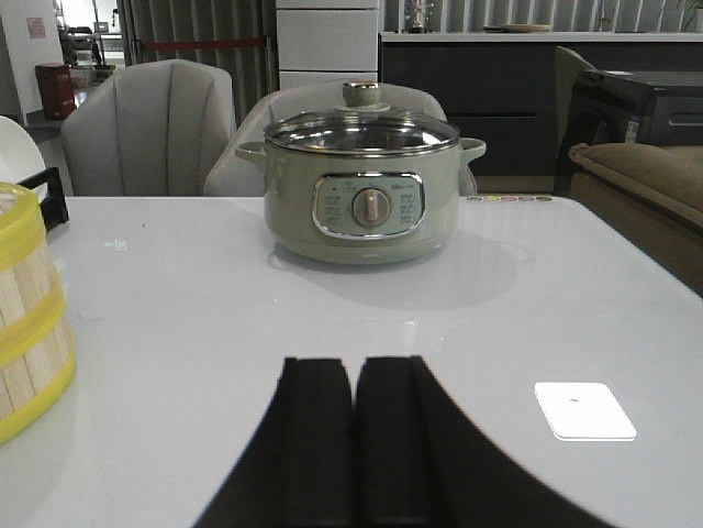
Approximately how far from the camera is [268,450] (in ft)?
0.28

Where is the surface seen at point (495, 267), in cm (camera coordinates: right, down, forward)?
(17.3, 1.9, 63.3)

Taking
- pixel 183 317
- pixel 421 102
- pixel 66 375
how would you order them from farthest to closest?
pixel 421 102 > pixel 183 317 > pixel 66 375

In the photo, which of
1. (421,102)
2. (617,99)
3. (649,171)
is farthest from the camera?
(617,99)

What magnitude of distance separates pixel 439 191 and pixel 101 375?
382 mm

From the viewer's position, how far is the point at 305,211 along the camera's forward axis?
58.9cm

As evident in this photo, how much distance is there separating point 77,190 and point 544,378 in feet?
4.56

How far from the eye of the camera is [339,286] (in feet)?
1.92

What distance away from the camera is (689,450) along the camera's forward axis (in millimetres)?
364

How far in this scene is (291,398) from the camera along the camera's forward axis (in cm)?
10.1

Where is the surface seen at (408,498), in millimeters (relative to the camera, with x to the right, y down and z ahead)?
(9, 37, 81)

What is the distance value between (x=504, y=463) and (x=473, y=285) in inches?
20.53

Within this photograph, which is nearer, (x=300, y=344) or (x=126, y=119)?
(x=300, y=344)

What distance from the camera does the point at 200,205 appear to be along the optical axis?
842 mm

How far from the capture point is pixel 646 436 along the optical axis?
37.7 centimetres

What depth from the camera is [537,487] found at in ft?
0.25

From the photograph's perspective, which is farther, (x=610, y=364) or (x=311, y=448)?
(x=610, y=364)

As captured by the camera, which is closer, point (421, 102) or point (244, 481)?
point (244, 481)

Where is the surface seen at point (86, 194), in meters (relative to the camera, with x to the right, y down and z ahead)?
(-0.707, -0.154, 1.470)

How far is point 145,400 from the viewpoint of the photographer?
0.41 metres

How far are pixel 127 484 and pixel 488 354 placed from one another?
0.954 feet

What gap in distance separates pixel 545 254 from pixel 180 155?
109.2 centimetres

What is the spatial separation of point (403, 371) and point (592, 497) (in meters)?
0.28
